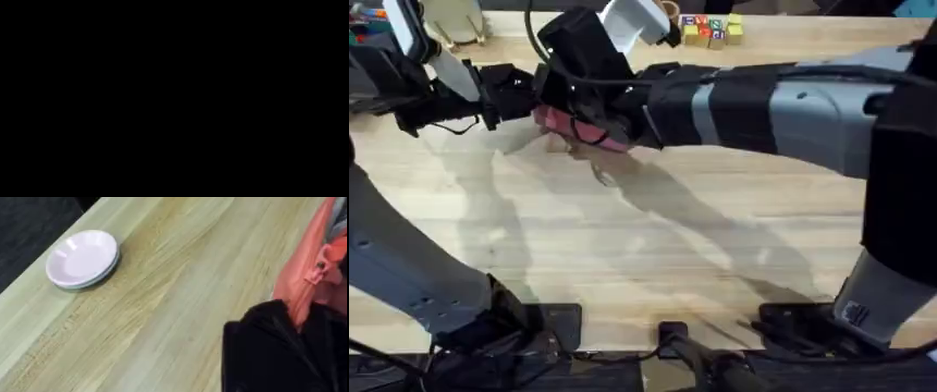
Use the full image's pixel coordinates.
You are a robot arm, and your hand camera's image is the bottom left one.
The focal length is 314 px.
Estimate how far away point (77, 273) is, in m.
0.340
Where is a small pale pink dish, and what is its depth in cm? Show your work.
Position in the image: (82, 259)
Edge pixels: (48, 277), (116, 242)
Size in pixels = √((116 − 48)² + (277 − 242)²) = 76 px
Physical size ≈ 7.9 cm
Depth = focal length × physical size ÷ size in pixels = 314 × 7.9 ÷ 76 = 32.6 cm
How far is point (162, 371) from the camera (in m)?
0.268
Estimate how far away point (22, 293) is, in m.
0.346
